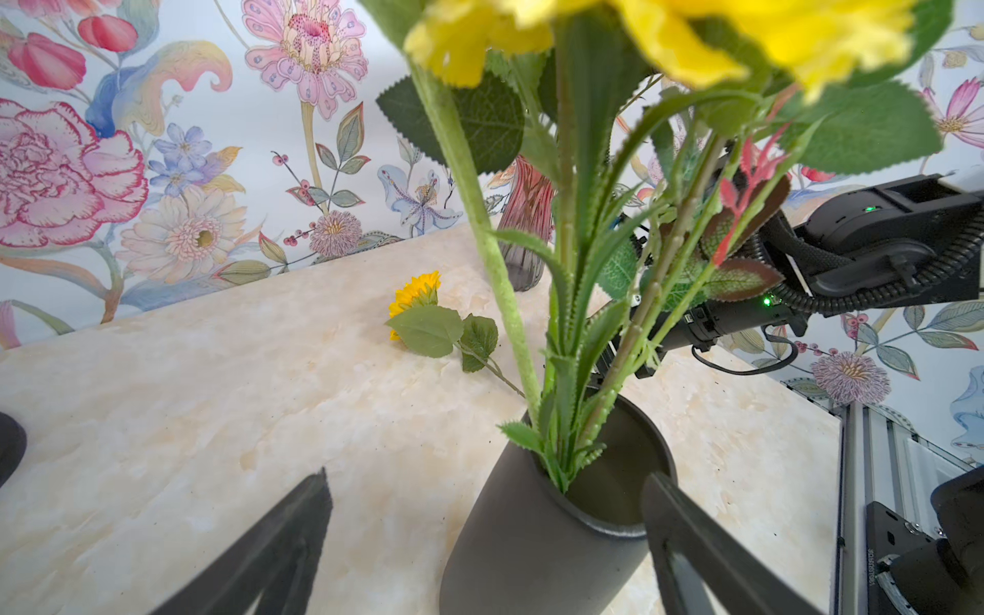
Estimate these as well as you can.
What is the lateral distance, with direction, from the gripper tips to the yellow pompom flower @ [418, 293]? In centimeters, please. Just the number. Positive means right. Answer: -9.0
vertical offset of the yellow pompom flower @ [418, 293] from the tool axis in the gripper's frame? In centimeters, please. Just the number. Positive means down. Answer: 11.0
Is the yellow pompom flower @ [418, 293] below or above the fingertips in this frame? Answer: above
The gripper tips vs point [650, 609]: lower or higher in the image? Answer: higher
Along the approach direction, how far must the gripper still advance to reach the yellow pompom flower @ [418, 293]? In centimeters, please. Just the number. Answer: 34.6
